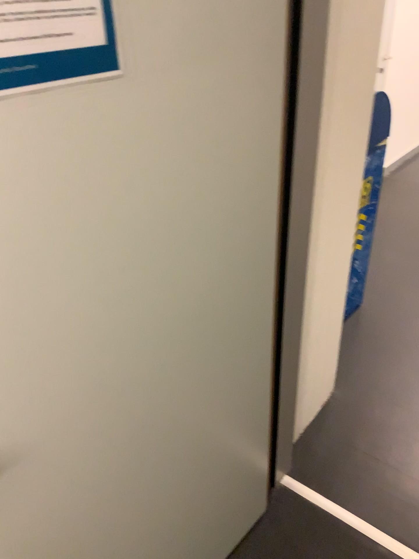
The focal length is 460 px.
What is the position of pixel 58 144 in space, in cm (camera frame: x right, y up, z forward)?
(-18, 15, 55)

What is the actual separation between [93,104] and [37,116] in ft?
0.26

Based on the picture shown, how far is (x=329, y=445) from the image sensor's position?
1718mm

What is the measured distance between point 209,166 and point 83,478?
56cm

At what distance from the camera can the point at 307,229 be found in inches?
45.0

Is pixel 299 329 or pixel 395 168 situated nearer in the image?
pixel 299 329

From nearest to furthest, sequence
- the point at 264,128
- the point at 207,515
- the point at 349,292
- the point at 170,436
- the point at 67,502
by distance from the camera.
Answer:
the point at 67,502
the point at 264,128
the point at 170,436
the point at 207,515
the point at 349,292

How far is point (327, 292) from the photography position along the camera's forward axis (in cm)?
150

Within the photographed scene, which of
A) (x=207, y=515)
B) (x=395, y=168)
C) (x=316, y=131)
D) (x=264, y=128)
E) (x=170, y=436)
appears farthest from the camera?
(x=395, y=168)

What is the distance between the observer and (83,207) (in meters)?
0.61

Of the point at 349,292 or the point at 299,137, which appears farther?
the point at 349,292

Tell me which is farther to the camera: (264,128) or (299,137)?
(299,137)

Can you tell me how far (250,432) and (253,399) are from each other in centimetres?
11

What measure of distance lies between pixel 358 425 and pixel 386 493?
0.29m

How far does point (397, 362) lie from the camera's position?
2090 mm

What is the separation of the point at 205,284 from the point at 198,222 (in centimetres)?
12

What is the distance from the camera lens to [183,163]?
2.33ft

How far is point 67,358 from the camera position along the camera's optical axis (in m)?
0.66

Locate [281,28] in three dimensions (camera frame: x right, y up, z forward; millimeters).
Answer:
(124, 417, 790)

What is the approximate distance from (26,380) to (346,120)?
3.42 ft

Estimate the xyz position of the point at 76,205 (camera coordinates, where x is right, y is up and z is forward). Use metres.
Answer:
(-0.17, 0.09, 0.60)

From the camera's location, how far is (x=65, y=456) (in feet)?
2.37

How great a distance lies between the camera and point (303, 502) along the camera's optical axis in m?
1.51
